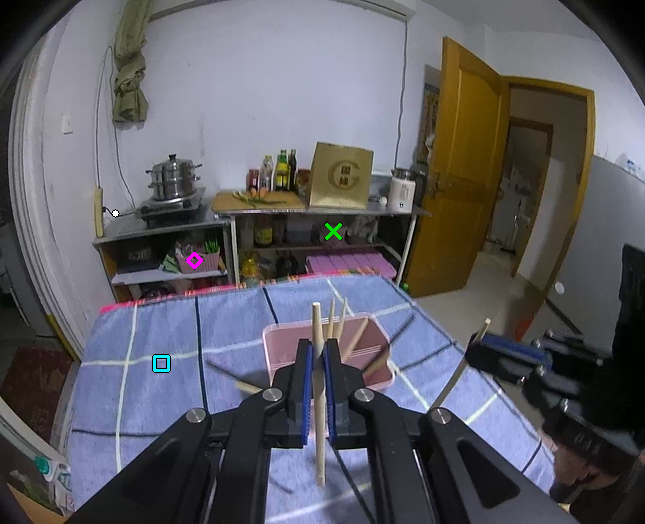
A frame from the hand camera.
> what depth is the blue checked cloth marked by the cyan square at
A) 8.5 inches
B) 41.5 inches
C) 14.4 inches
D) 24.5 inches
C
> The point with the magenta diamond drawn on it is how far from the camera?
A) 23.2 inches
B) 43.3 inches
B
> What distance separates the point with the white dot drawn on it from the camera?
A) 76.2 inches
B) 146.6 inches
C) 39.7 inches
C
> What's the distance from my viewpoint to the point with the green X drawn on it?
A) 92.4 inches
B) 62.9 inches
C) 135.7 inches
B
